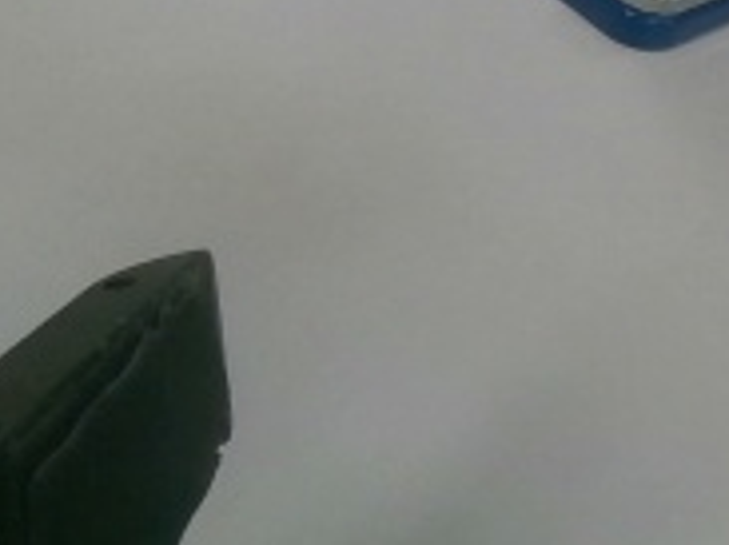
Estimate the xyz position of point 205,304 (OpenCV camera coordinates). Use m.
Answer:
(-0.016, 0.003, 0.091)

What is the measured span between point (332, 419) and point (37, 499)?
0.360 ft

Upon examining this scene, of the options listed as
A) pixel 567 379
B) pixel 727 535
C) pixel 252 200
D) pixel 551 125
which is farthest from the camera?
pixel 551 125

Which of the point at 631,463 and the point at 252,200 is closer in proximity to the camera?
the point at 631,463

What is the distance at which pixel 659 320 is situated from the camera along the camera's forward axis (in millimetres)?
190

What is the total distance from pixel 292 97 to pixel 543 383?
10.5 cm

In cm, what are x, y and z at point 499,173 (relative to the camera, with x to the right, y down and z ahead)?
(3.5, -2.5, 21.9)

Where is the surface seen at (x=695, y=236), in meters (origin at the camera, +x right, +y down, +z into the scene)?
(0.083, -0.009, 0.206)

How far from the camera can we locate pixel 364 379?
0.591ft

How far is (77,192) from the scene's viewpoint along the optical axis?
0.211 meters

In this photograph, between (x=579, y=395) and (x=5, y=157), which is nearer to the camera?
(x=579, y=395)

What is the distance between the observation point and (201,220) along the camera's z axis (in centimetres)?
20.6

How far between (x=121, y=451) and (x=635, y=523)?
0.374 feet

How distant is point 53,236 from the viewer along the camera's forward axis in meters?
0.202

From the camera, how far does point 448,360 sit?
183mm

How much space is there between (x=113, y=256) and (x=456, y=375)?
7.9 centimetres

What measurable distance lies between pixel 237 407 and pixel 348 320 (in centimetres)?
3.0

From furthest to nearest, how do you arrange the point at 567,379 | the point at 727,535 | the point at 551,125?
the point at 551,125
the point at 567,379
the point at 727,535

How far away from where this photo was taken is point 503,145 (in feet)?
0.738

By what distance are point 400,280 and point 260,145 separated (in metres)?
0.054

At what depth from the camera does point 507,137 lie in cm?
22.7

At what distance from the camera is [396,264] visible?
0.199 m

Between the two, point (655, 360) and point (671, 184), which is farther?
point (671, 184)
